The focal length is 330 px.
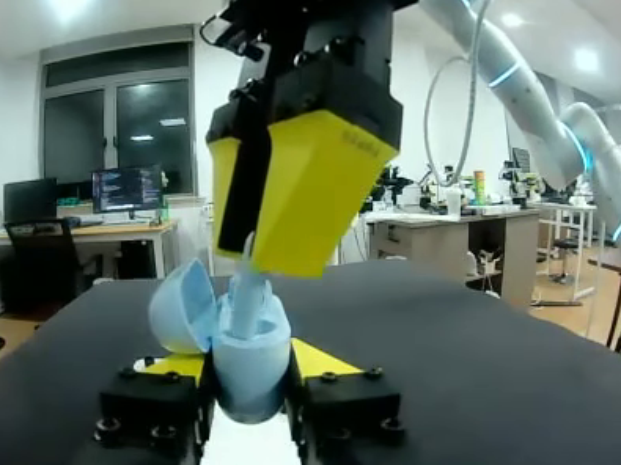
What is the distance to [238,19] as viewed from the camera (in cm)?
11.0

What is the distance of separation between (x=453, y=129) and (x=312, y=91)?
11.534 feet

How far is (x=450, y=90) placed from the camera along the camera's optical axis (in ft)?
9.944

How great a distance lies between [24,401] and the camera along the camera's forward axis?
0.603 ft

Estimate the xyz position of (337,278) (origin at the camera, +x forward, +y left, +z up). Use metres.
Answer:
(0.623, -0.052, -0.087)

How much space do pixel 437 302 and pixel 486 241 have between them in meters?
1.678

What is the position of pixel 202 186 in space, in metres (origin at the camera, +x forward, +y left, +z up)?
(2.720, 0.927, 0.400)

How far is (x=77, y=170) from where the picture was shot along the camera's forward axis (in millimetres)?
2500

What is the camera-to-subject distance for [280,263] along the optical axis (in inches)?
3.02

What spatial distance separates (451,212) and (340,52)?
5.828ft

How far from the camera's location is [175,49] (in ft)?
8.427

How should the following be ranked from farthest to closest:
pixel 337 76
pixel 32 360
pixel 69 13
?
pixel 69 13
pixel 32 360
pixel 337 76

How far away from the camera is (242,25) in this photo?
112mm

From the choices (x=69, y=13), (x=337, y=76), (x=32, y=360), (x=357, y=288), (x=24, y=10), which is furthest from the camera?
(x=69, y=13)

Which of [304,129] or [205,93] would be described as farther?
[205,93]

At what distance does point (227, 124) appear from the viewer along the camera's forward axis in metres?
0.097

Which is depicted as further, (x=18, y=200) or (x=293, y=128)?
(x=18, y=200)

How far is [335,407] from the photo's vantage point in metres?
0.072

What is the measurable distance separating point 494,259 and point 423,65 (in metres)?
2.144

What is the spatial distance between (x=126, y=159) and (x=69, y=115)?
31.48 inches

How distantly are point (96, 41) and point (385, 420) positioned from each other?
11.499 feet

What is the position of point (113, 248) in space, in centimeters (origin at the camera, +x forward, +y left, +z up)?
(194.9, 131.3, -12.5)

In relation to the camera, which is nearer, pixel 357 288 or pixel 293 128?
pixel 293 128
